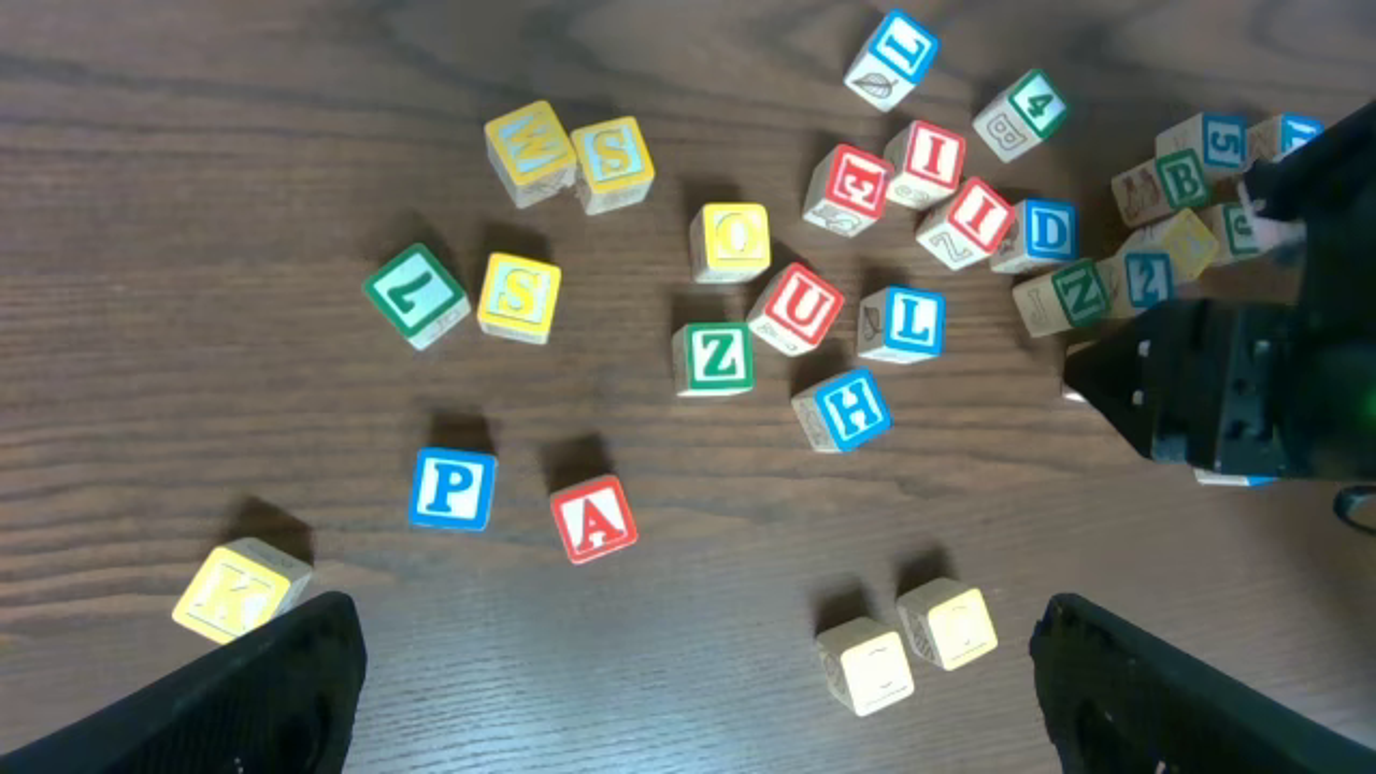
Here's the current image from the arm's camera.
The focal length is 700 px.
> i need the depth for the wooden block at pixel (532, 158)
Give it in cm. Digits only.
29.8
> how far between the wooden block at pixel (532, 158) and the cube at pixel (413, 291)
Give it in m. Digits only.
0.076
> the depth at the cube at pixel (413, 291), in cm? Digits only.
28.3
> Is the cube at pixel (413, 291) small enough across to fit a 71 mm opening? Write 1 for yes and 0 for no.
1
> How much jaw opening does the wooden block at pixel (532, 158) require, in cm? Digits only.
3.4
